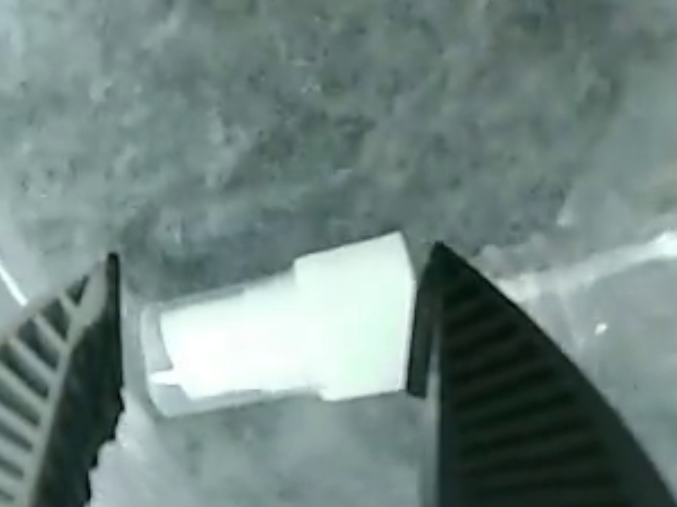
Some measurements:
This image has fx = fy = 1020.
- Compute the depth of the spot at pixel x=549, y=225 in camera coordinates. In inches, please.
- That's 7in.
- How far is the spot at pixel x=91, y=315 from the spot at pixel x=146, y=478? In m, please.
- I get 0.06m.
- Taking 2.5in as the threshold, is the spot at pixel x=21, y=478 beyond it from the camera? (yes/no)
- Yes
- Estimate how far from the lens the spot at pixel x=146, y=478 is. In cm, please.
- It's roughly 17cm from the lens.
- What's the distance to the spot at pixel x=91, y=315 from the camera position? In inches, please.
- 5in or so.
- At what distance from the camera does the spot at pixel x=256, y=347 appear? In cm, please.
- The spot at pixel x=256, y=347 sits about 16cm away.
